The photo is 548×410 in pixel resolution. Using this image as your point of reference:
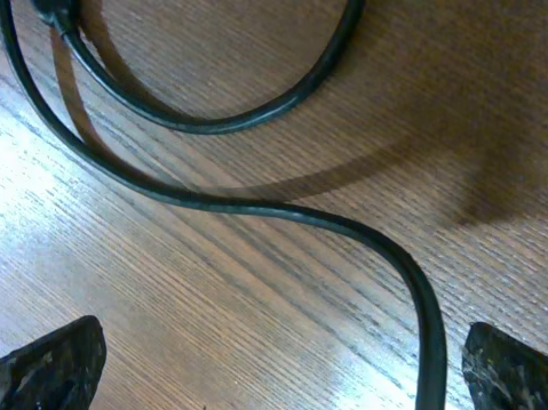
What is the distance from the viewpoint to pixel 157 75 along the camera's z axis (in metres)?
0.147

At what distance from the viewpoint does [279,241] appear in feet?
0.470

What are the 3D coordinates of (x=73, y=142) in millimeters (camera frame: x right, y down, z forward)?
(-85, -27, 160)

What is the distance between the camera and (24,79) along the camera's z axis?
0.527ft

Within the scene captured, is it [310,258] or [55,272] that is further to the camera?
[55,272]

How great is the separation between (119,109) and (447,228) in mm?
135

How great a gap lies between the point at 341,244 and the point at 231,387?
8.1 centimetres

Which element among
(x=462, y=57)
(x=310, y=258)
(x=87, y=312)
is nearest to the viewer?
(x=462, y=57)

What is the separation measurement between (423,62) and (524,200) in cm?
5.6

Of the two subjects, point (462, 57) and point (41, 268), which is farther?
point (41, 268)

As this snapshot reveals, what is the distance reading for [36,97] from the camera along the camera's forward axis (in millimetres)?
161

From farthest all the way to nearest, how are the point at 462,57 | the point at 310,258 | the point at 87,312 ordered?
the point at 87,312 > the point at 310,258 > the point at 462,57

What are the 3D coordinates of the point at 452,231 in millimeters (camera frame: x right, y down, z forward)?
(61, 9, 124)

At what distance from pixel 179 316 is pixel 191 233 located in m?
0.039

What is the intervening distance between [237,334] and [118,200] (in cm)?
7.6

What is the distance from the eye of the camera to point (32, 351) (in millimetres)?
73

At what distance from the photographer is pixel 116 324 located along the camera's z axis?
174 mm

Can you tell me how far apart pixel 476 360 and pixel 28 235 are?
7.55 inches

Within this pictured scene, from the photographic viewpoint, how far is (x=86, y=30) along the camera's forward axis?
0.503 ft

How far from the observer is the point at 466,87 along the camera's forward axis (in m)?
0.116

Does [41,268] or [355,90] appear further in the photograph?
[41,268]

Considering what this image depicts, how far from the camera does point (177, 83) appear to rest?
0.145 metres

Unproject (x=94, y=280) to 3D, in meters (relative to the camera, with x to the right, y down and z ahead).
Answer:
(-0.082, 0.035, 0.173)
